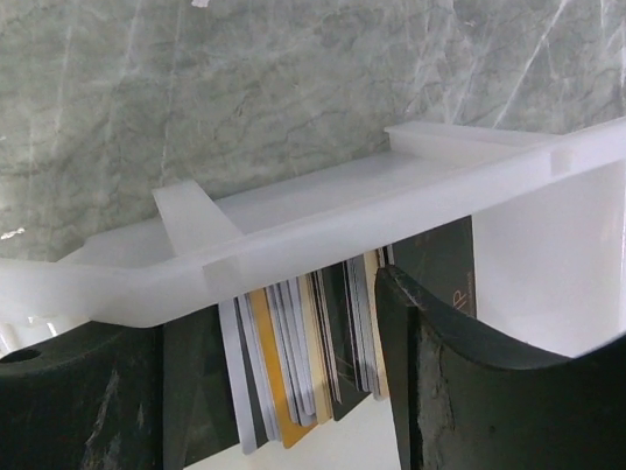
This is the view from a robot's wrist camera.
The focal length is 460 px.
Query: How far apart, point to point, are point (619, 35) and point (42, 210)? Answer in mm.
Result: 262 millimetres
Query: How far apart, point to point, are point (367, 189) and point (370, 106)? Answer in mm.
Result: 50 millimetres
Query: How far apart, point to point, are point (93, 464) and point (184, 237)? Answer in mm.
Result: 48 millimetres
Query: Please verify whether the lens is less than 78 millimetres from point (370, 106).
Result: no
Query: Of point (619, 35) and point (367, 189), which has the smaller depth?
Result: point (367, 189)
